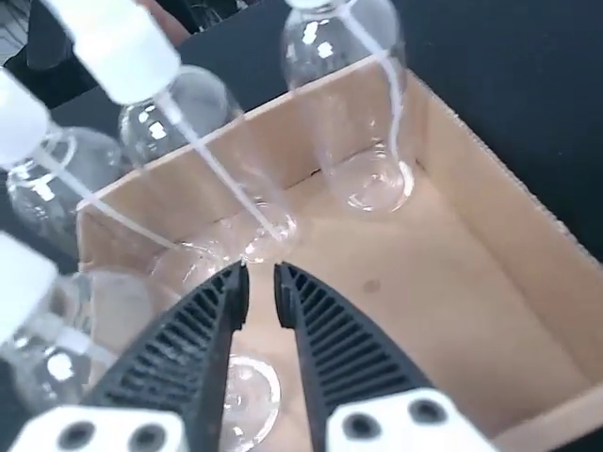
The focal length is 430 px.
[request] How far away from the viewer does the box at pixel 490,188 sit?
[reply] 16.0 cm.
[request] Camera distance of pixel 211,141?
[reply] The camera is 15.2 cm from pixel 211,141.
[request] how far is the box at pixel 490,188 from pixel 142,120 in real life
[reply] Somewhere around 12.5 cm.
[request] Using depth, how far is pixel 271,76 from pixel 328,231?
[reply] Around 12.1 cm.
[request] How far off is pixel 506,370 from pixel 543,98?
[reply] They're about 13.6 cm apart.
